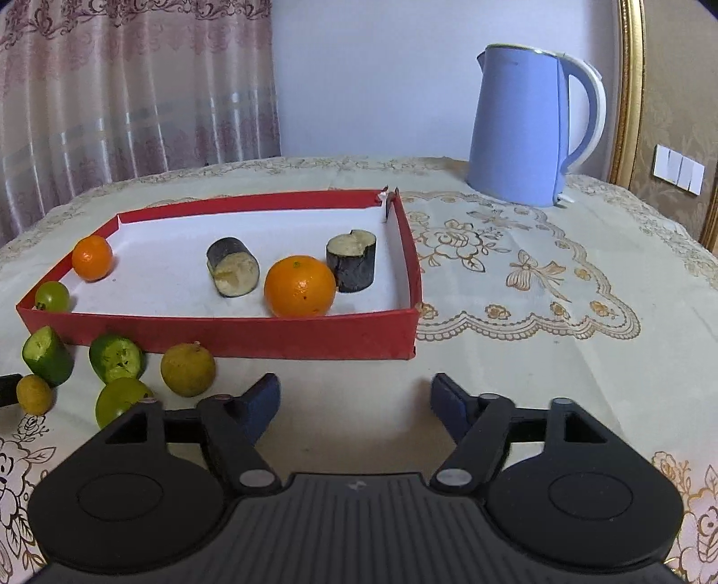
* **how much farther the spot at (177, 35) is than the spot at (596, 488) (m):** 0.66
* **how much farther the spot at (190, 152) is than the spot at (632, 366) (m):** 0.78
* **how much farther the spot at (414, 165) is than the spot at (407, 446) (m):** 0.41
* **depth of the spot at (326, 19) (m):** 0.89
